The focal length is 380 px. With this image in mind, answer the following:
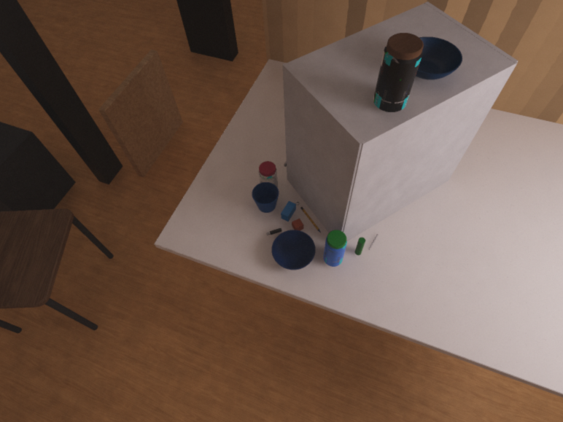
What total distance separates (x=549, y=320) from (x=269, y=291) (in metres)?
1.180

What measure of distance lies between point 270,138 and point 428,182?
2.001ft

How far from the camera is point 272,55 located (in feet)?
5.599

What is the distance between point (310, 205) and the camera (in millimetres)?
1290

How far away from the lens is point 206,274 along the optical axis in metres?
1.979

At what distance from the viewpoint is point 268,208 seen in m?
1.273

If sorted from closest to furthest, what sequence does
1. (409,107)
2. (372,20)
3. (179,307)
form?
(409,107)
(372,20)
(179,307)

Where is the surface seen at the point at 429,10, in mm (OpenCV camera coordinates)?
(412, -560, 1049)

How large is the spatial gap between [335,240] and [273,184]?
0.315 metres

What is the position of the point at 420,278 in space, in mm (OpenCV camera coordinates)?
(428, 209, 1164)

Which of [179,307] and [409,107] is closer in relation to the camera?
[409,107]

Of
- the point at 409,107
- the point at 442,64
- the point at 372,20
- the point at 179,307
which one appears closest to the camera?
the point at 409,107

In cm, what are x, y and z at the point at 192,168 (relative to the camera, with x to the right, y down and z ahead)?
(-55.7, -26.3, 234.5)

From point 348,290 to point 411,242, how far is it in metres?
0.272

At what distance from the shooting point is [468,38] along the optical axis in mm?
979

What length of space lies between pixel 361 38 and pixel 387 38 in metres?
0.069

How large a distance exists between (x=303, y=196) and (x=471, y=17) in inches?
32.66

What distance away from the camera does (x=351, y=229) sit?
117.6cm

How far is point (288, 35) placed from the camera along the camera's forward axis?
159.1cm

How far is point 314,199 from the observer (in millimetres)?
1220

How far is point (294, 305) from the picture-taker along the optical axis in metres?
1.878

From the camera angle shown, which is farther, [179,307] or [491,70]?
[179,307]
